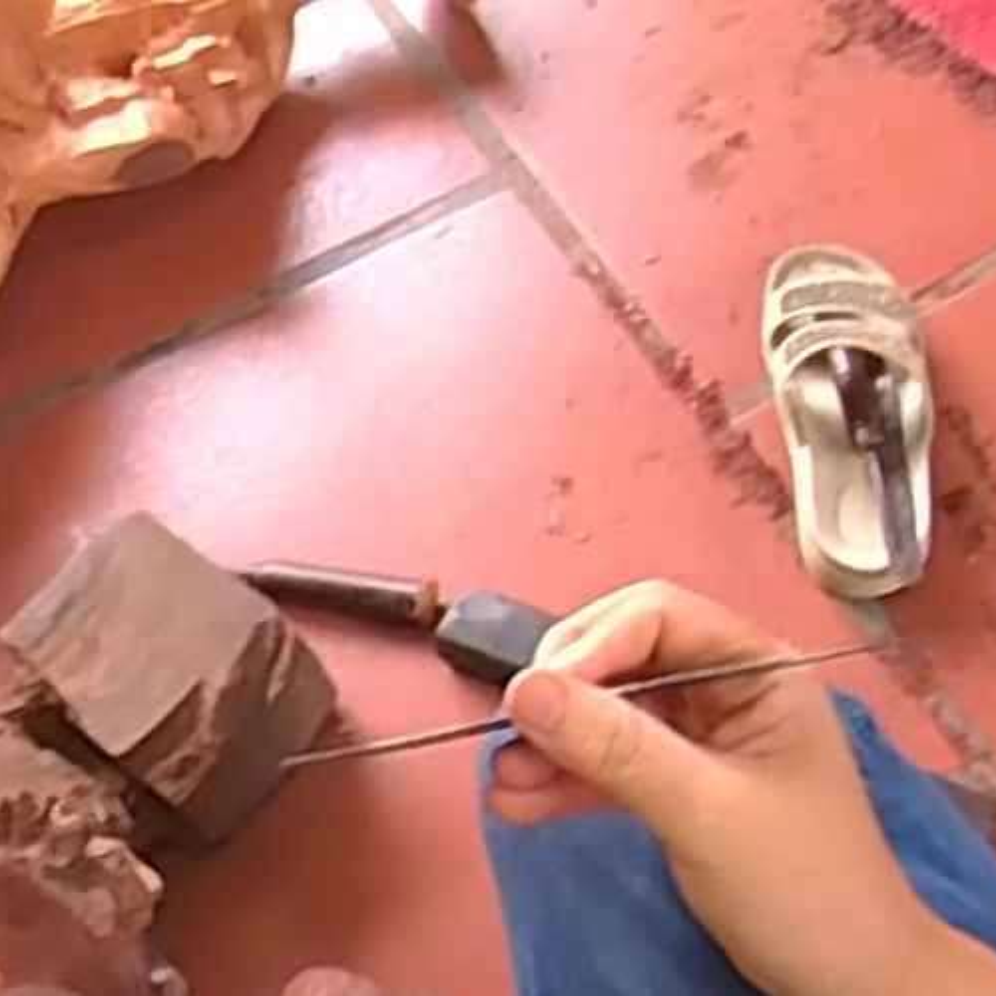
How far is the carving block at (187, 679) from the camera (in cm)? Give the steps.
Edge pixels: (70, 553), (280, 782)
Physical size ≈ 16.1 cm
Apparent size = √((280 − 70)² + (782 − 553)²) = 311 px
Focal length ≈ 1500 px
Depth = focal length × physical size / apparent size = 1500 × 16.1 / 311 = 77.7 cm
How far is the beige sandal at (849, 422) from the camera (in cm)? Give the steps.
Edge pixels: (822, 245), (887, 596)
Physical size ≈ 20.7 cm
Apparent size = √((887 − 822)² + (596 − 245)²) = 357 px
Depth = focal length × physical size / apparent size = 1500 × 20.7 / 357 = 87.0 cm
